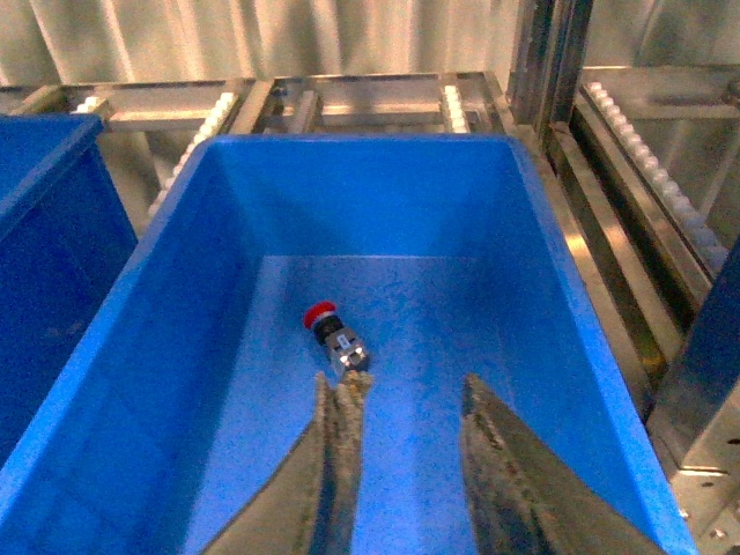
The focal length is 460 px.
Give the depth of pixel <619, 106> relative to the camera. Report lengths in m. It's about 0.914 metres away.
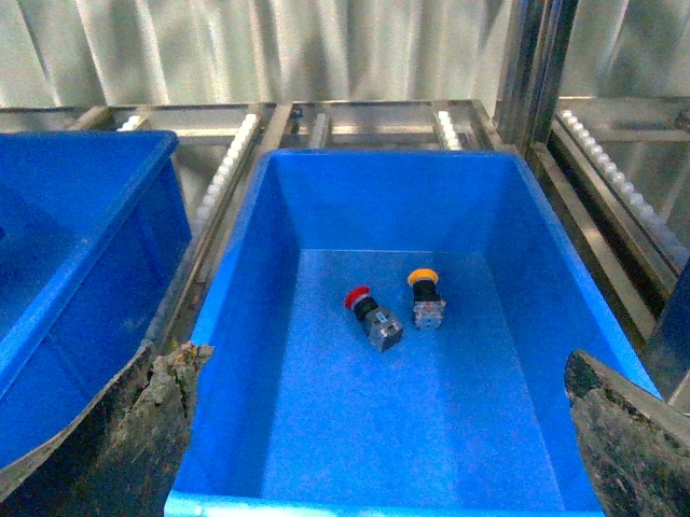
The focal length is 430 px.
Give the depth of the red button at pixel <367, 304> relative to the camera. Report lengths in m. It's about 0.543 metres away.
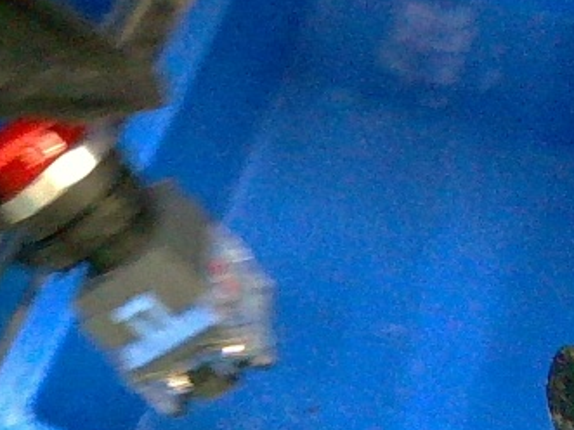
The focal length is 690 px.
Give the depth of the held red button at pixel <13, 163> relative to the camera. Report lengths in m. It's about 0.128 metres away.
